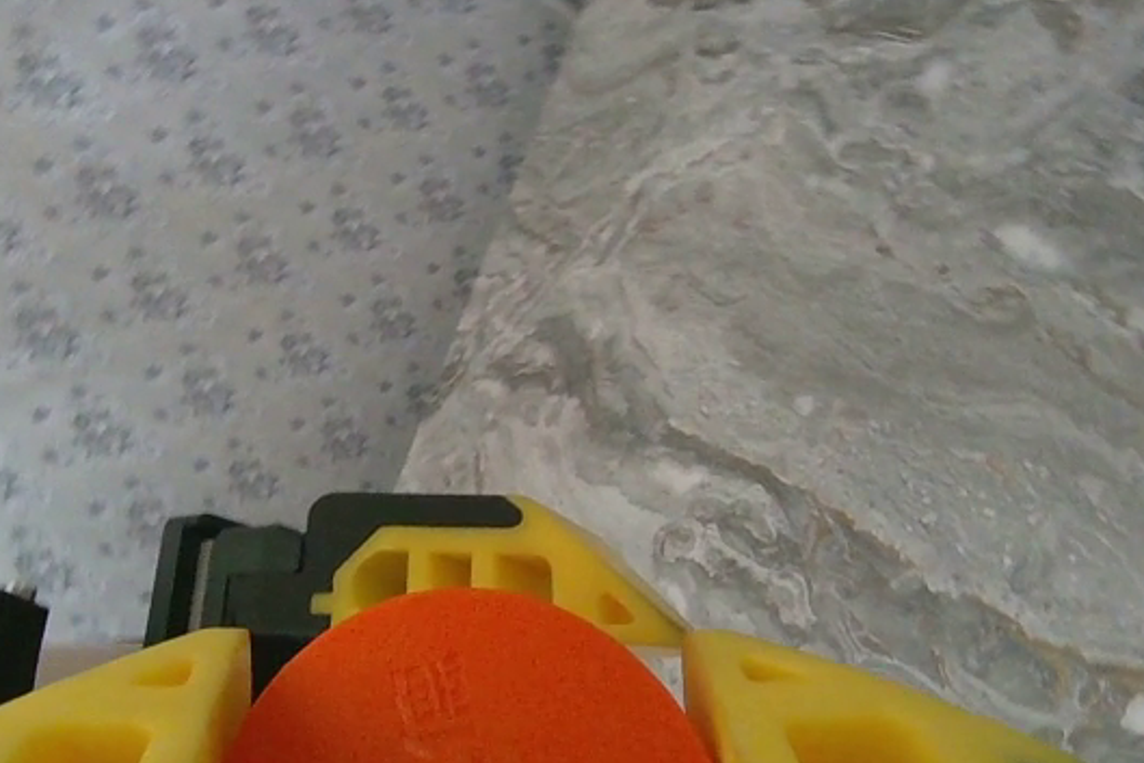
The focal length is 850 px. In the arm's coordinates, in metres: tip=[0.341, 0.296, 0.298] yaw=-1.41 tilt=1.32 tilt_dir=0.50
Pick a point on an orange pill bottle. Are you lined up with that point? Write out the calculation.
Orange pill bottle: at (468, 744)
Spot straight below the gripper: (466, 672)
Gap right in the picture ≈ 0.009 m
Gap up in the picture ≈ -0.011 m
Picture right, in the arm's axes = (cos(yaw), sin(yaw)) = (cos(-1.41), sin(-1.41)) = (0.160, -0.987)
Picture up, in the arm's axes = (-sin(yaw), cos(yaw)) = (0.987, 0.160)
Move = gap right × picture right + gap up × picture up = 0.009 × (0.160, -0.987) + (-0.011) × (0.987, 0.160) = (-0.009, -0.011) m
New position = tip + move = (0.341, 0.296) + (-0.009, -0.011) = (0.332, 0.285) m
Length of the move = √((-0.009)² + (-0.011)²) = 0.014 m
Lined up (within 0.02 m)? 0.014 < 0.02, so yes
